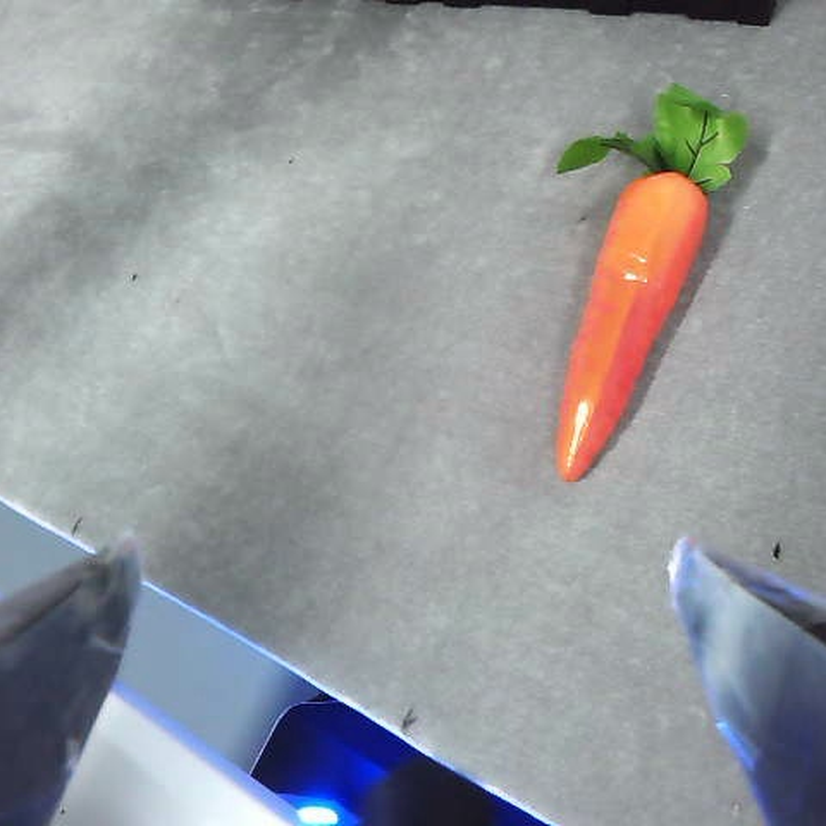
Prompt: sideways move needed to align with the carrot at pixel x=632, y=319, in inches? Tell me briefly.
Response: From here, 3.7 inches to the right.

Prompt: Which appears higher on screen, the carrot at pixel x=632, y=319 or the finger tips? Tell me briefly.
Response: The carrot at pixel x=632, y=319 is higher in the photo.

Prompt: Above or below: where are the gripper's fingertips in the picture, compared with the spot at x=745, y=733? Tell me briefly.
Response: In the picture, the gripper's fingertips are above the spot at x=745, y=733.

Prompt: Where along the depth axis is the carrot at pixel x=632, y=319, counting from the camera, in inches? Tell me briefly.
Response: About 12.9 inches.

